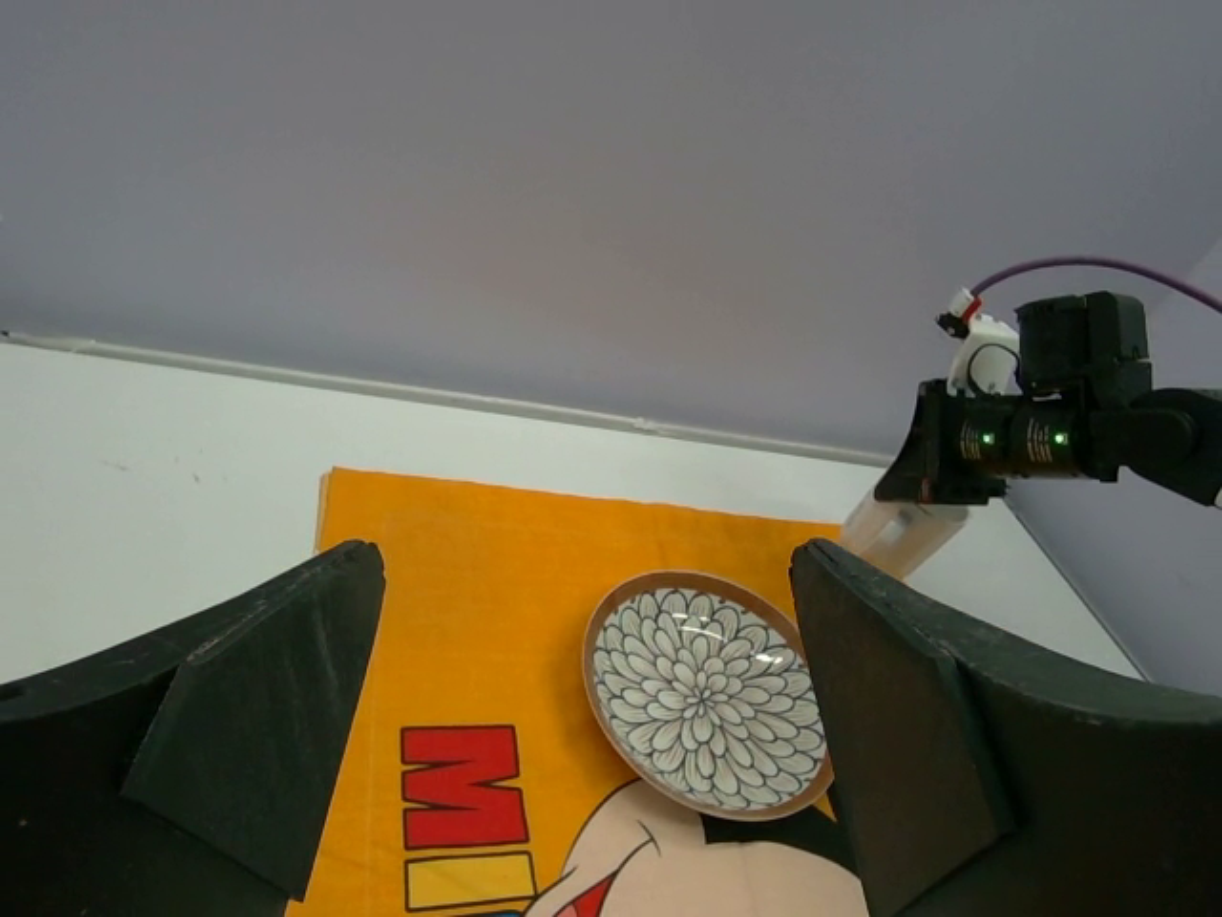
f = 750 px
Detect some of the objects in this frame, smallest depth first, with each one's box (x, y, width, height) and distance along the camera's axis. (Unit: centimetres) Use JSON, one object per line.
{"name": "plate with flower pattern", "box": [584, 571, 248, 249], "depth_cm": 56.8}
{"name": "orange cloth", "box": [288, 470, 548, 447], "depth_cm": 57.2}

